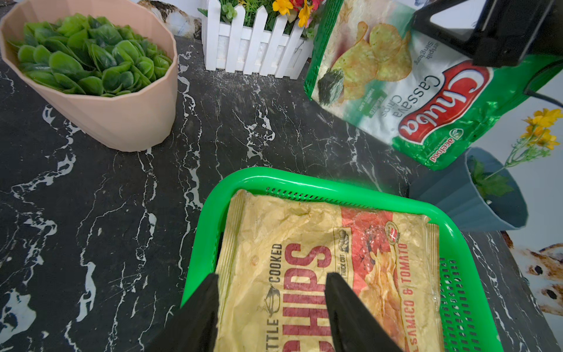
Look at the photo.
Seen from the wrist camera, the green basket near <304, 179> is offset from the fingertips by 3.5 cm to the right.
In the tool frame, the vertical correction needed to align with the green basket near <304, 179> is 2.7 cm down.
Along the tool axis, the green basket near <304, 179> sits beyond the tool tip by 14.7 cm.
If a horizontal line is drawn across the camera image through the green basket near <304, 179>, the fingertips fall below it.
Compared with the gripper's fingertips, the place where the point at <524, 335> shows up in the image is lower.
